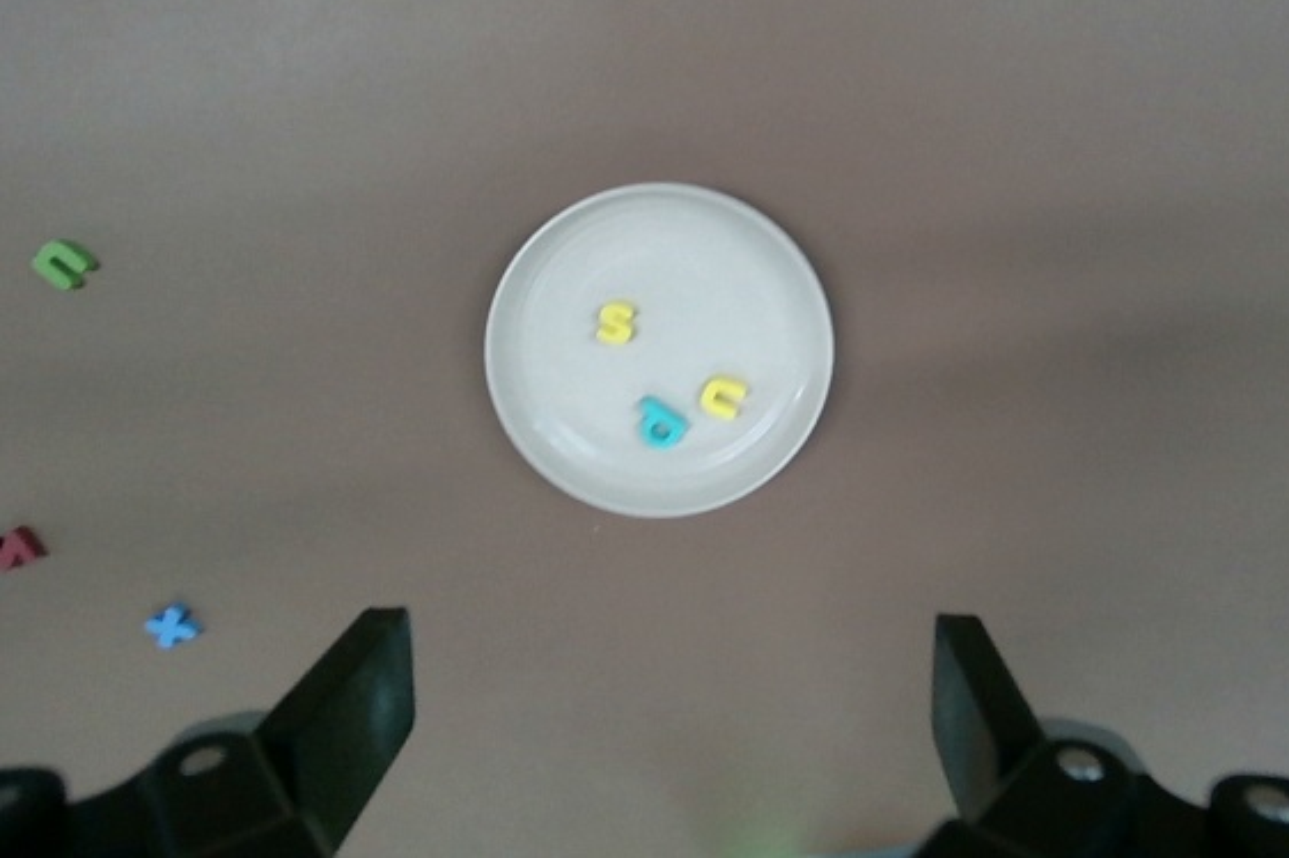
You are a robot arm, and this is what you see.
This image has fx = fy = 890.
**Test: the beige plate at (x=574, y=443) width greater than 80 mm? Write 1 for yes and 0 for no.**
1

